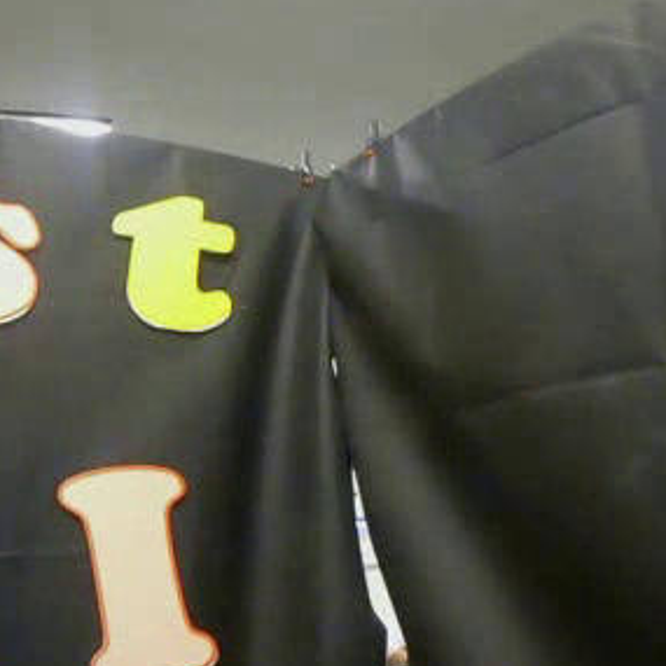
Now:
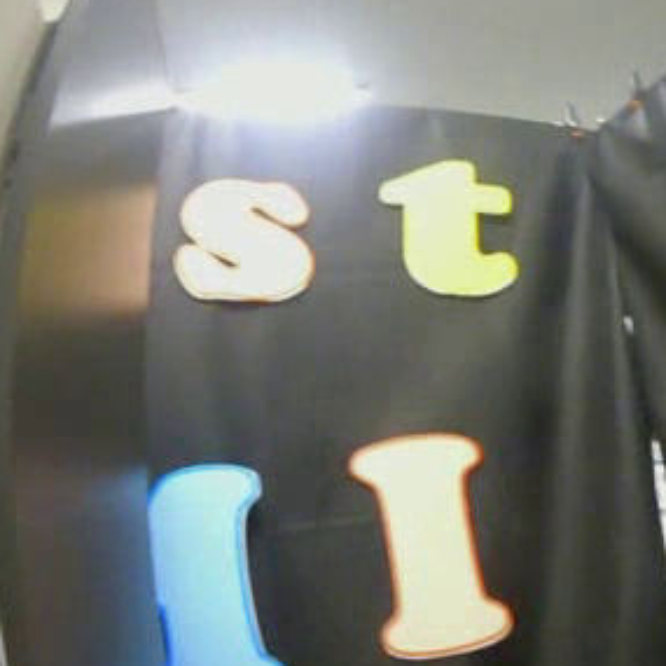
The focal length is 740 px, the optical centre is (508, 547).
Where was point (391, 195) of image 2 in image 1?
[123, 226]
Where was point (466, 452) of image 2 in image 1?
[172, 484]
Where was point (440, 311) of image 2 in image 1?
[156, 345]
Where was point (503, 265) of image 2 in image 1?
[220, 303]
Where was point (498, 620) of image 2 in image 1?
[205, 651]
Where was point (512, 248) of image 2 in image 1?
[230, 287]
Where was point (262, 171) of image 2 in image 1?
[5, 192]
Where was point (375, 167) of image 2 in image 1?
[112, 196]
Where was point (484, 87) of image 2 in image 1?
[228, 126]
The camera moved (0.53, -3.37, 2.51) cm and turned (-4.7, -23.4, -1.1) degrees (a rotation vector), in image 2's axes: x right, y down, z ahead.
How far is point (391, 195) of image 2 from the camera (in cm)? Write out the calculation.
Same point in image 1: (123, 226)
Lens distortion: too large to triangulate
Estimated depth ≈ 98.1 cm
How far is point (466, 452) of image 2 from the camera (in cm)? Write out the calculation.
Same point in image 1: (172, 484)
Lens distortion: too large to triangulate
Estimated depth ≈ 96.7 cm
